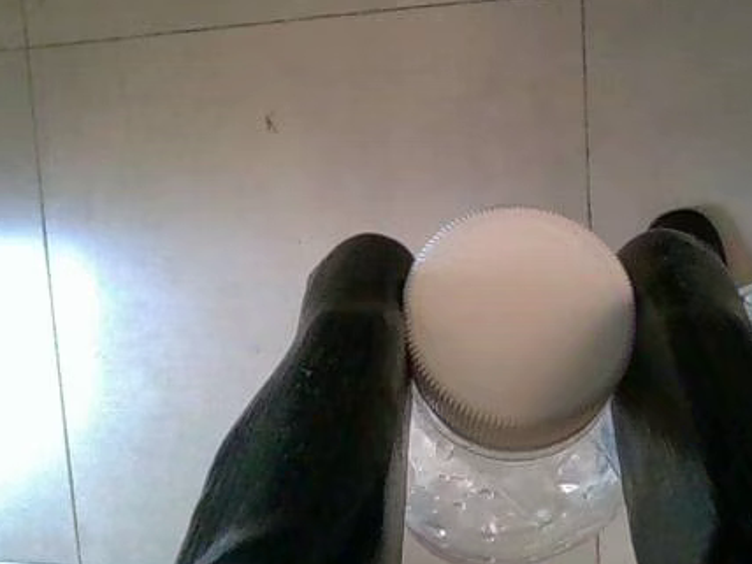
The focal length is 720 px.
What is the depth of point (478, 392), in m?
0.080
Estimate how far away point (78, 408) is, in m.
0.786
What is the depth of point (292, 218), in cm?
70.6
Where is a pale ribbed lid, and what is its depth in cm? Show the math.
Location: (520, 317)
Opposite edges: (519, 208), (519, 448)
Apparent span = 448 - 208 = 240 px
Real span ≈ 3.0 cm
Distance from the camera = focal length · real span / apparent span = 720 · 3.0 / 240 = 9.0 cm
